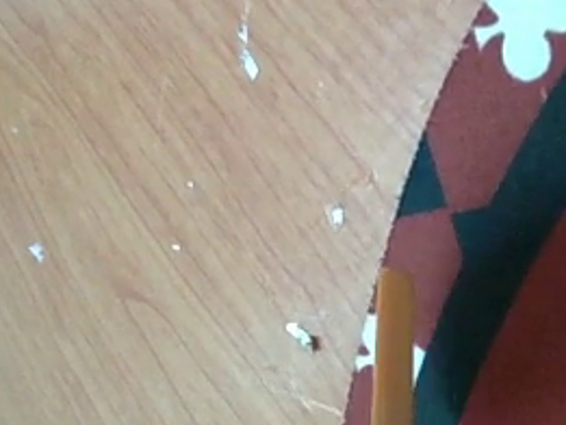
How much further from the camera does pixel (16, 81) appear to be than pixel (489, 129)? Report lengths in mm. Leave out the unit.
114
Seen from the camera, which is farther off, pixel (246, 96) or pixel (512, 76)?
pixel (246, 96)
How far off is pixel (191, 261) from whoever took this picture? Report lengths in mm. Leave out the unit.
180
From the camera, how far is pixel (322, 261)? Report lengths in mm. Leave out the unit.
147
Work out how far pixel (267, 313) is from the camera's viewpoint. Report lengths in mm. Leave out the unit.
163
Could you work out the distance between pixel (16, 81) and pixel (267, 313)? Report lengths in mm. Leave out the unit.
104
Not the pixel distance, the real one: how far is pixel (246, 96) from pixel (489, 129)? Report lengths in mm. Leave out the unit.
55
